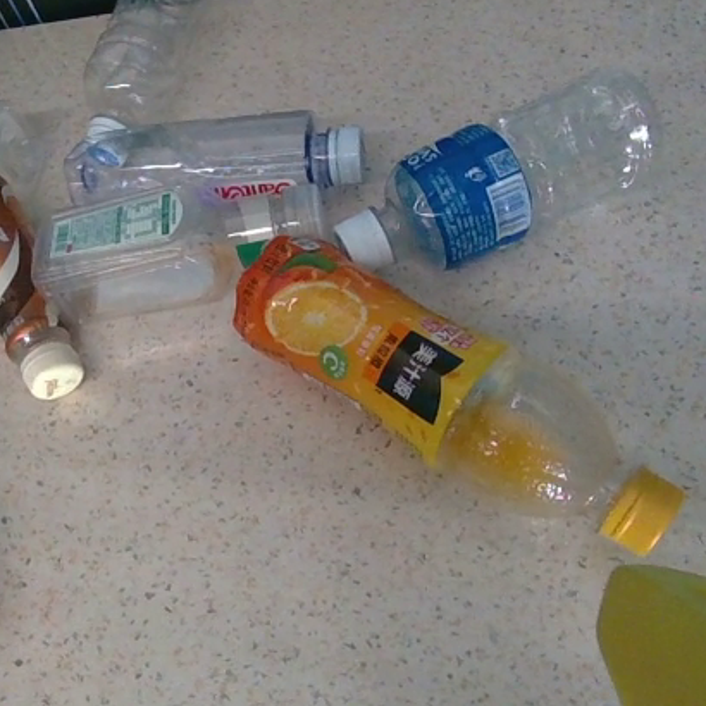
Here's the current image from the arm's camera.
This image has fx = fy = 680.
side offset from the jaws to the orange juice bottle @ (486, 414) (cm):
right 8.8
end effector approach distance the orange juice bottle @ (486, 414) (cm):
15.5
